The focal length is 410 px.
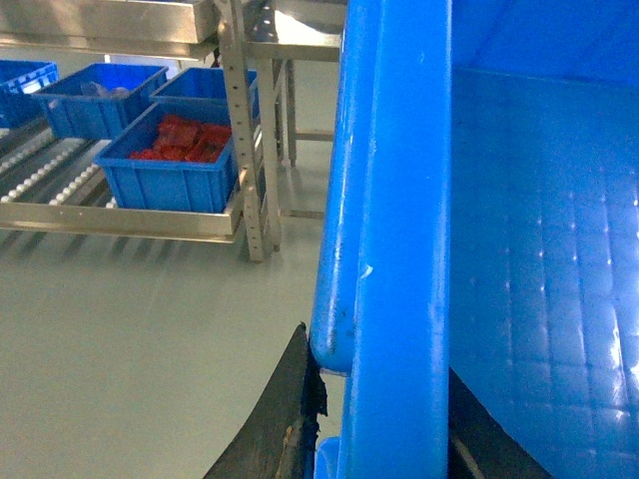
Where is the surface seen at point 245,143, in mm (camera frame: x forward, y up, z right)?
(1127, 297, -232)

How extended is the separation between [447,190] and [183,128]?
4.830 feet

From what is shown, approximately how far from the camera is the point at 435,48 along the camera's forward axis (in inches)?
3.02

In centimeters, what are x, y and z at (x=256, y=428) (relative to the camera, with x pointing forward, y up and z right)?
(6.7, -3.0, -1.2)

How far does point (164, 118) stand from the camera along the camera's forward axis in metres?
1.423

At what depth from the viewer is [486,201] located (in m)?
0.246

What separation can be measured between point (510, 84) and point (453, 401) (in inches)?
10.48

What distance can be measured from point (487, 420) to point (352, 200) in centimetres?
4.8

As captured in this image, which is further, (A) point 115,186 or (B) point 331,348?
(A) point 115,186

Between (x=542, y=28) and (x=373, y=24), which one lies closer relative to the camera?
(x=373, y=24)

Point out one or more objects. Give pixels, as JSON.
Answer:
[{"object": "grey steel roller shelf", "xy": [120, 218]}]

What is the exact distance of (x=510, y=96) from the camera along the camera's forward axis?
272 millimetres

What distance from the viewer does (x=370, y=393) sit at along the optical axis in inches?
2.50

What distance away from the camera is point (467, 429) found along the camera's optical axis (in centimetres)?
7.1

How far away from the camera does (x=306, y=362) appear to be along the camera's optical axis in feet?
0.261

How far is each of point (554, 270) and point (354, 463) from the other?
0.217 meters

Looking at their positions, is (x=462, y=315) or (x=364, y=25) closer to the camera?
(x=364, y=25)

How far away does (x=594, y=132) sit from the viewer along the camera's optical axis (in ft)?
0.883
